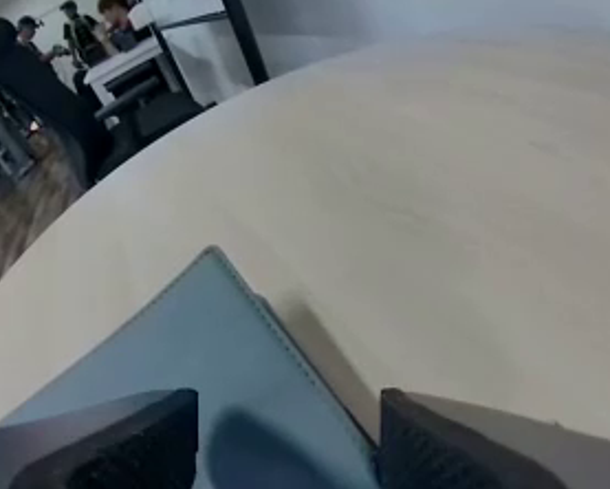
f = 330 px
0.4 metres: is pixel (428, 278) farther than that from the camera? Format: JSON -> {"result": false}
